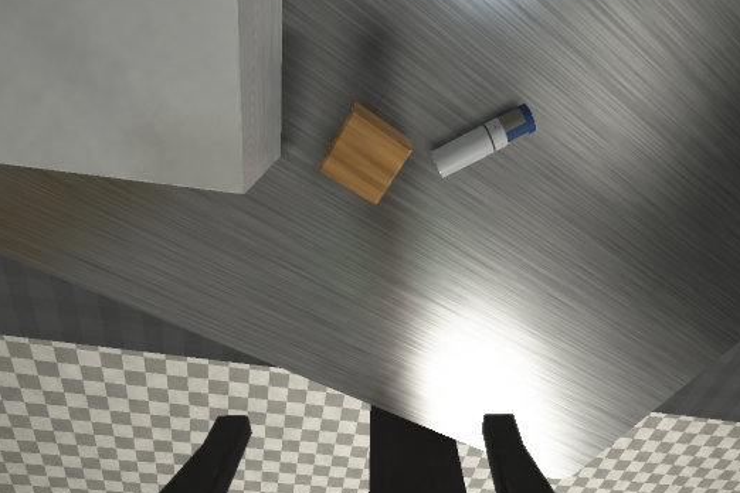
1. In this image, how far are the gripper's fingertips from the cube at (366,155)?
4.4 inches
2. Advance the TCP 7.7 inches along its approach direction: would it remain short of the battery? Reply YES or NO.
NO
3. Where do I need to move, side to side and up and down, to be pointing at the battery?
right: 2.0 inches; up: 2.4 inches
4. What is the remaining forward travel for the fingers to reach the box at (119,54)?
2.2 inches
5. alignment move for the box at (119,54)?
left: 3.0 inches; up: 3.8 inches
